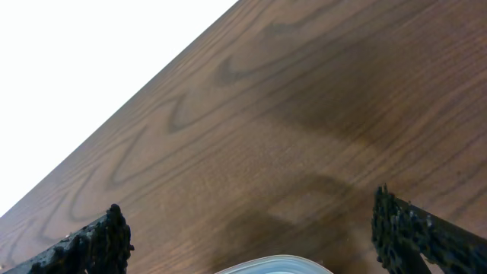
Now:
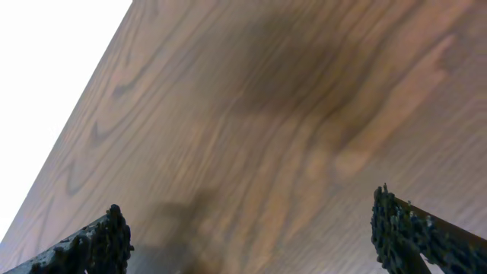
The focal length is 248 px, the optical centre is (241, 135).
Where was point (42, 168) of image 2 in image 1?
[139, 92]
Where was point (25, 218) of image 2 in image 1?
[105, 138]
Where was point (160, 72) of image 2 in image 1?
[348, 18]
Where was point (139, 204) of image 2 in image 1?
[275, 166]
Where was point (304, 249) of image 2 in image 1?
out of view
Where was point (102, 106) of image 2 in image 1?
[243, 41]
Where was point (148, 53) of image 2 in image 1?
out of view
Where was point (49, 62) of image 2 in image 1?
out of view
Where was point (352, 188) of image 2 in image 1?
out of view
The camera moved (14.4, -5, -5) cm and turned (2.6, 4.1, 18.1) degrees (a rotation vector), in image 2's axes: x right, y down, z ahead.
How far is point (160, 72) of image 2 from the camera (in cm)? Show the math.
Same point in image 1: (348, 18)
Lens distortion: small
With the camera's turn undone = (348, 18) rotated by (-2.6, -4.1, -18.1) degrees = (288, 10)
Shift in x = 288 − 160 = 128 px
Pixels from centre = 288 − 241 = 47 px
Depth = (focal length × move right − pixels from centre × move ahead) / shift = (248 × 14.4 − 47 × (-5)) / 128 = (3571.2 − (-235)) / 128 = 3806.2 / 128 = 29.7 cm
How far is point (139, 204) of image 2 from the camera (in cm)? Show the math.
Same point in image 1: (275, 166)
Lens distortion: small
With the camera's turn undone = (275, 166) rotated by (-2.6, -4.1, -18.1) degrees = (267, 168)
Shift in x = 267 − 139 = 128 px
Pixels from centre = 267 − 241 = 26 px
Depth = (focal length × move right − pixels from centre × move ahead) / shift = (248 × 14.4 − 26 × (-5)) / 128 = (3571.2 − (-130)) / 128 = 3701.2 / 128 = 28.9 cm
